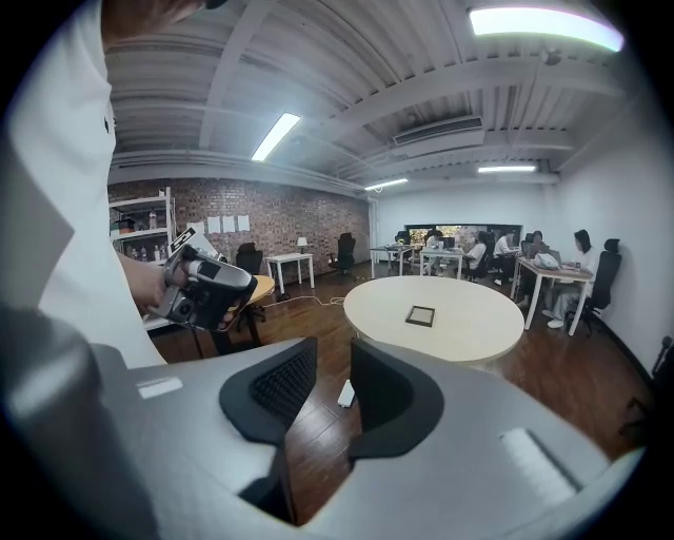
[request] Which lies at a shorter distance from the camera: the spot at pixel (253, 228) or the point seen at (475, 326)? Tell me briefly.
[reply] The point seen at (475, 326), I think.
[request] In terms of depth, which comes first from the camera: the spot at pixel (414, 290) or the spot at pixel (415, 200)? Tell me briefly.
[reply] That's the spot at pixel (414, 290).
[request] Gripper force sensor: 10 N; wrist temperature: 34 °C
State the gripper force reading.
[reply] The gripper force reading is 10 N.
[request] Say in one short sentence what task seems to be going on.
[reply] Someone is holding a handheld gripper-like device near a round table, but the exact task isn't clear.
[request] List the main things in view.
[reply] tables, office chairs, shelves, ceiling lights, people, handheld device
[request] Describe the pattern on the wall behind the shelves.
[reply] reddish-brown brickwork
